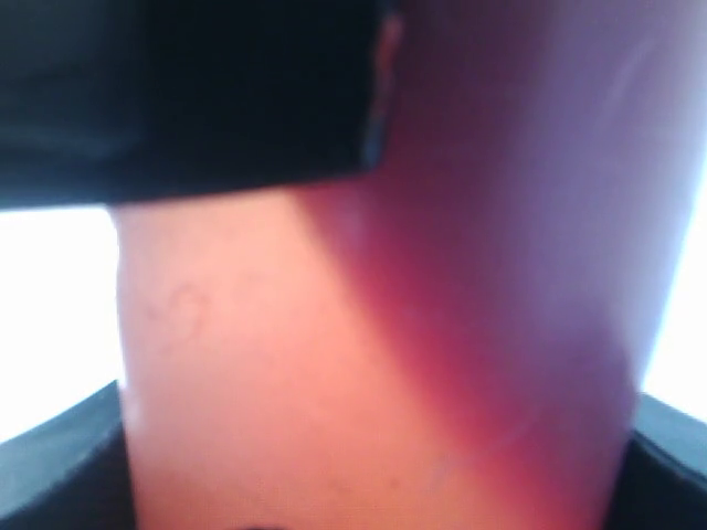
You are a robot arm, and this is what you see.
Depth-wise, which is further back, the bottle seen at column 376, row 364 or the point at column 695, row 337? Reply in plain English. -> The farther one is the point at column 695, row 337.
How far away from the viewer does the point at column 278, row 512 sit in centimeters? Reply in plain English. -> Its depth is about 6.8 cm.
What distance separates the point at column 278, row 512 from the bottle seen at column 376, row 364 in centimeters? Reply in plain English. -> Estimated: 2.5 cm.
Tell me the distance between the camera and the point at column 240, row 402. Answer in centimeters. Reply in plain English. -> It's roughly 6.4 cm from the lens.
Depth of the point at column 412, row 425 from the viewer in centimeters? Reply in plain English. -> It's about 6.3 cm away.
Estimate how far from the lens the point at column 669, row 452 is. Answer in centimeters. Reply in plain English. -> 7.2 cm from the camera.
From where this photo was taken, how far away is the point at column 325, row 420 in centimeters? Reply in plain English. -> Approximately 6.3 cm.
